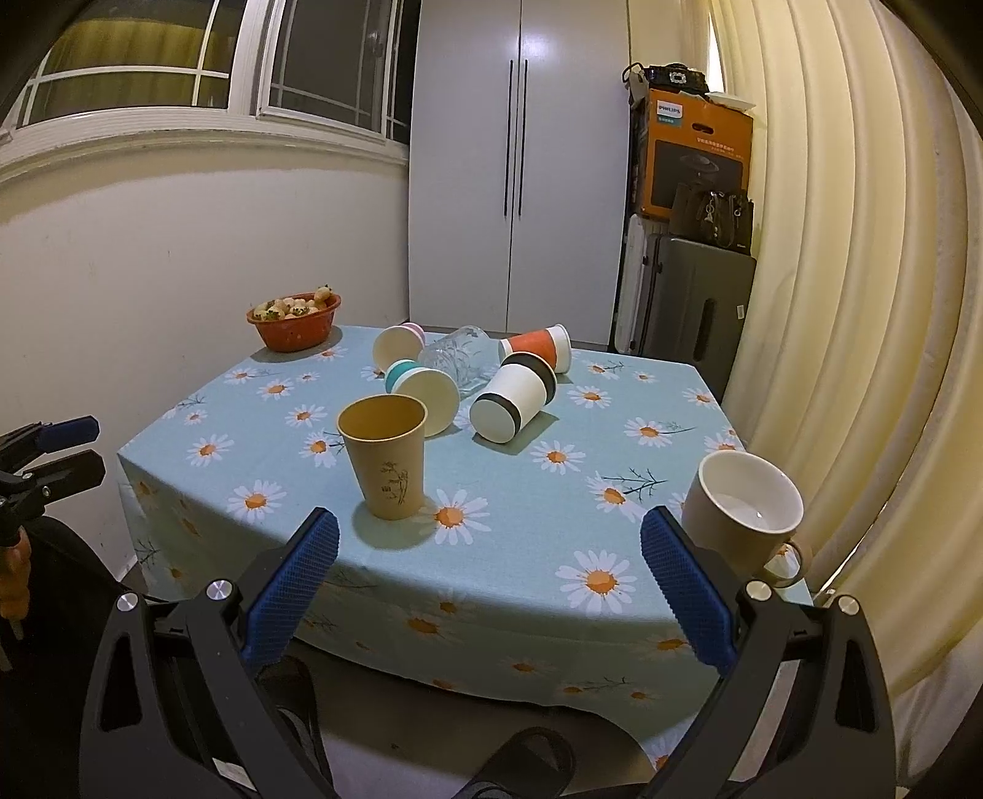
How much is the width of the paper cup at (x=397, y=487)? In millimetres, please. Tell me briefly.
Maybe 56 millimeters.
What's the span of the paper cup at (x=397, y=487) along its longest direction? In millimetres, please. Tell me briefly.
Looks like 101 millimeters.
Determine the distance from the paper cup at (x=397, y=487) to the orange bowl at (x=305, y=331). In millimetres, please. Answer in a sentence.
They're about 442 millimeters apart.
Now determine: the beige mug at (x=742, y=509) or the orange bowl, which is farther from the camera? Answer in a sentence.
I think the orange bowl.
